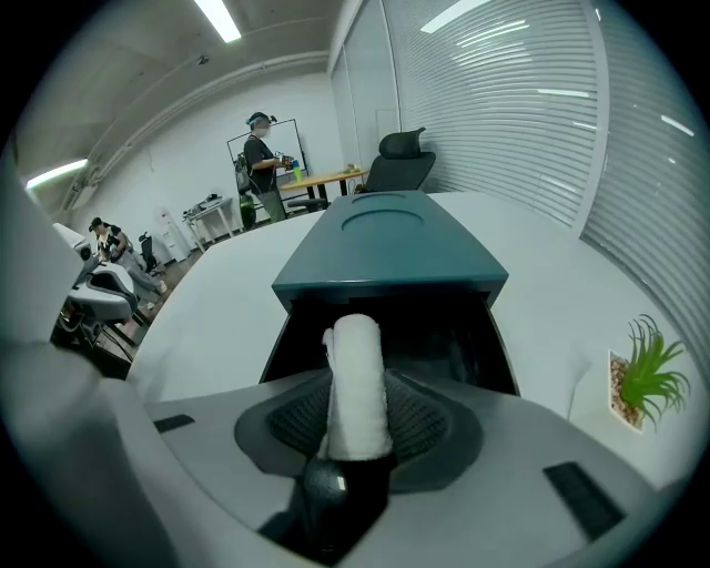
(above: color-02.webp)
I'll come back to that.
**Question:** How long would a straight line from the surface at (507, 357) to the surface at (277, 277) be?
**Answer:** 15 centimetres

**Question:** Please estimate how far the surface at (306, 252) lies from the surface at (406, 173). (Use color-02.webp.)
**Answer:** 88 centimetres

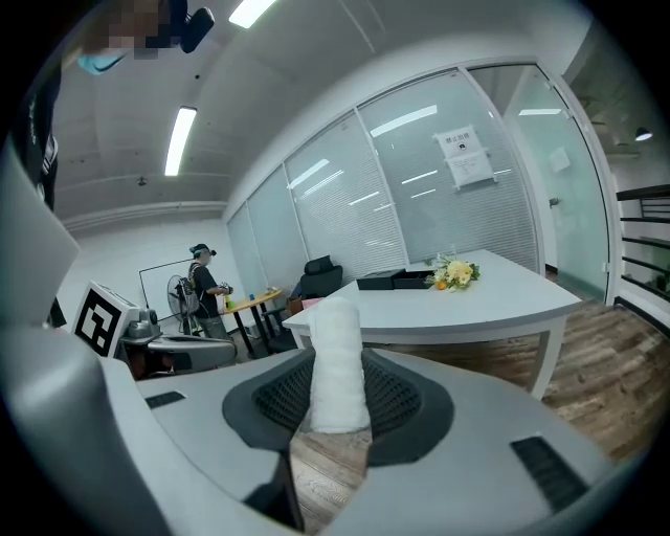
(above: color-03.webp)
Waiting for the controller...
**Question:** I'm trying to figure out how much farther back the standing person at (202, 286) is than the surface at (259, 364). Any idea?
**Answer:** 145 centimetres

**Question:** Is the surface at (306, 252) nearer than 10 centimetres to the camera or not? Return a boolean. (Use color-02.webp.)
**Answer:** false

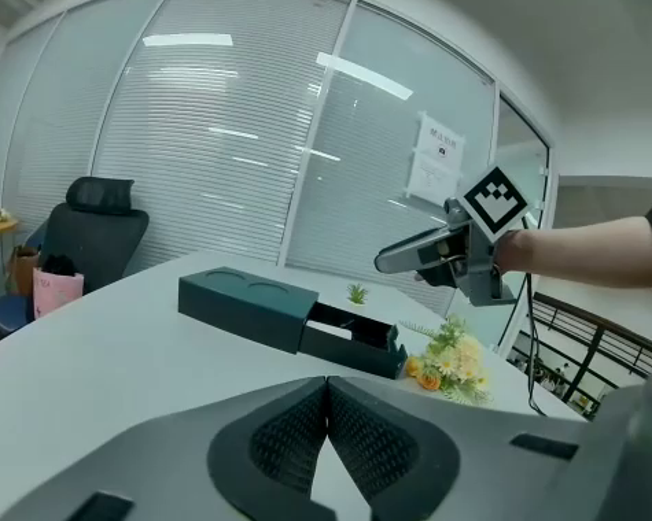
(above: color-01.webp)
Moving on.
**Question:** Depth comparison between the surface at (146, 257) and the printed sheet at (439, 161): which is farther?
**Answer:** the printed sheet at (439, 161)

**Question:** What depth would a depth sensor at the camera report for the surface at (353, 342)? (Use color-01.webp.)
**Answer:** 31 centimetres

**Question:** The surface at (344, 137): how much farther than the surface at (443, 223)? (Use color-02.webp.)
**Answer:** 201 centimetres

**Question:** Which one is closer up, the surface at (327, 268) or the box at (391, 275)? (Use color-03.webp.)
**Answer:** the box at (391, 275)

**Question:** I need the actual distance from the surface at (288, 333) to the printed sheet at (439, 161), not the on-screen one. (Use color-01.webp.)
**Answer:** 124 centimetres

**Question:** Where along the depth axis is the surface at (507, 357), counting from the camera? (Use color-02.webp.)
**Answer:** 7 centimetres

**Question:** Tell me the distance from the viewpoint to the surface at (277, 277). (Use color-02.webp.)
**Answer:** 11 centimetres

